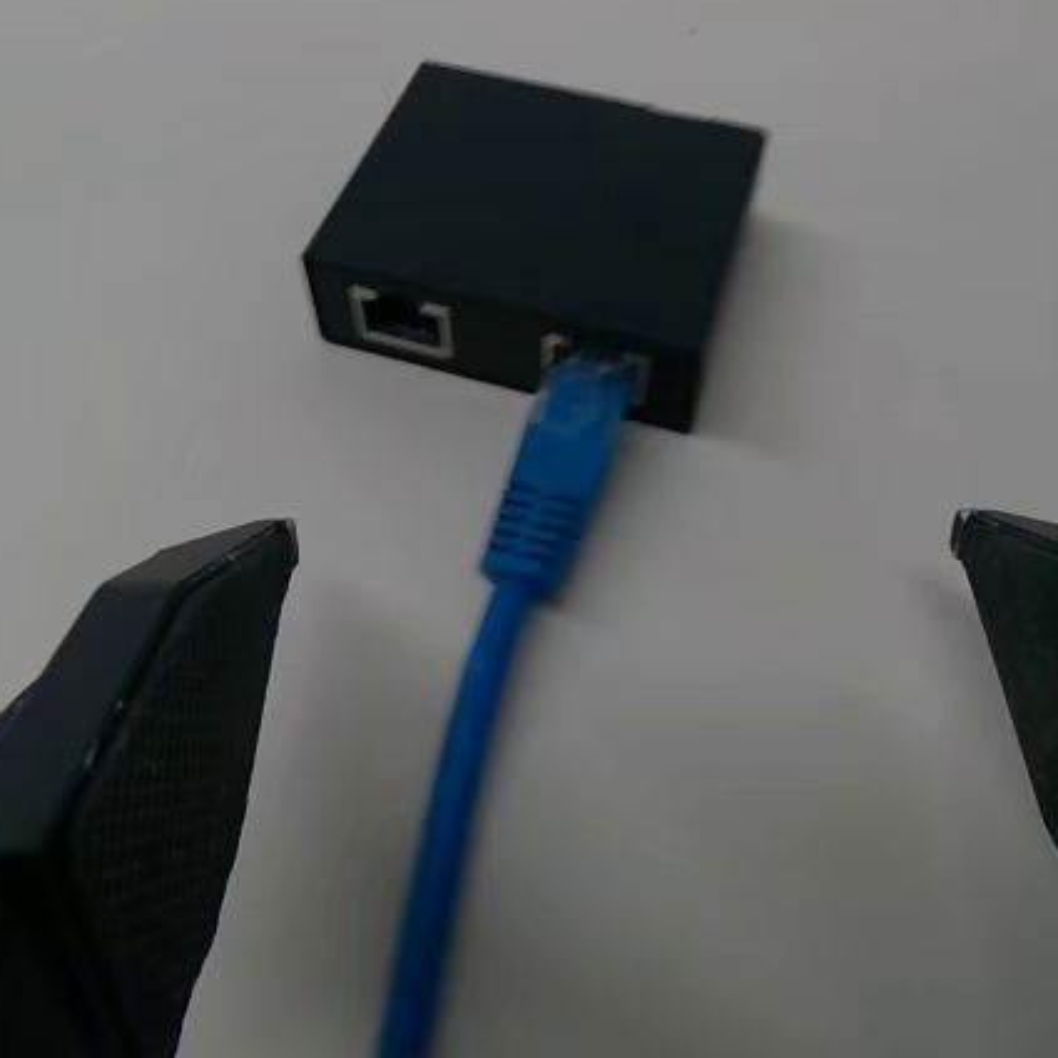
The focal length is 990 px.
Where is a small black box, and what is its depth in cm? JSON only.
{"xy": [516, 225], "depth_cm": 12.9}
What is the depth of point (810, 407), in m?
0.14
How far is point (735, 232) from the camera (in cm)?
12.9
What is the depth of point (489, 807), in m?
0.10
